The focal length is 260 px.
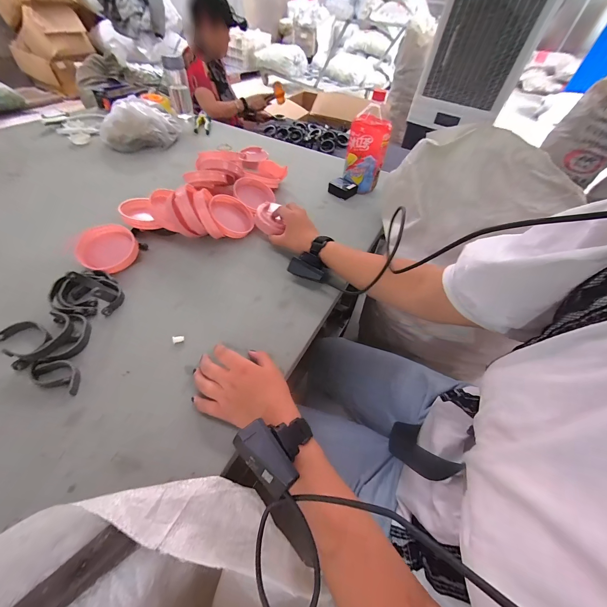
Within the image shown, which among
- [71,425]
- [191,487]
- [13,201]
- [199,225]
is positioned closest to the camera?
[191,487]

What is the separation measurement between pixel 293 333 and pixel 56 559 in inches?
13.40

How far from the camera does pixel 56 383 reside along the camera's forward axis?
0.342 meters

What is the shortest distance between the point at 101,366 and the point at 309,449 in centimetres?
30.6

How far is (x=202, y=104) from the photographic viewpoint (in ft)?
4.490

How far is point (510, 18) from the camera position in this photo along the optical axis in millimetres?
1357

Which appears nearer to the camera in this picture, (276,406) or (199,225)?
(276,406)

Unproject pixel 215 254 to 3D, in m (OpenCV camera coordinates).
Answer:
(-0.171, -0.095, 0.510)

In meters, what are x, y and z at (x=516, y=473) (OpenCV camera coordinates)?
(0.145, 0.116, 0.179)

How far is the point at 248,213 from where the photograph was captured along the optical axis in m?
0.593

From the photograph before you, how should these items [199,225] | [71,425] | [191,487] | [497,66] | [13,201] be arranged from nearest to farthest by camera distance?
[191,487] < [71,425] < [199,225] < [13,201] < [497,66]

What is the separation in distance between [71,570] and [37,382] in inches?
8.84

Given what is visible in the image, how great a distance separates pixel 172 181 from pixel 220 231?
300mm

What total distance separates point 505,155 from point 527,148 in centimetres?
2.7

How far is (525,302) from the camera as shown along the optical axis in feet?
0.782

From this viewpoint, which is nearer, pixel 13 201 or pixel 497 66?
pixel 13 201

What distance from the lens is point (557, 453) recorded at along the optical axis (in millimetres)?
163

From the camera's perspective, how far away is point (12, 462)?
0.290 m

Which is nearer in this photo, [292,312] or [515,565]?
[515,565]

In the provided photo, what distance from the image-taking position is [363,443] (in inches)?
17.66

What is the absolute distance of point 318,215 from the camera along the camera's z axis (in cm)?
68.0

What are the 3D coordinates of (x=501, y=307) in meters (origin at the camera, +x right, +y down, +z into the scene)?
(0.192, 0.004, 0.255)

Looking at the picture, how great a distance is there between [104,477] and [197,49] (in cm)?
190.1
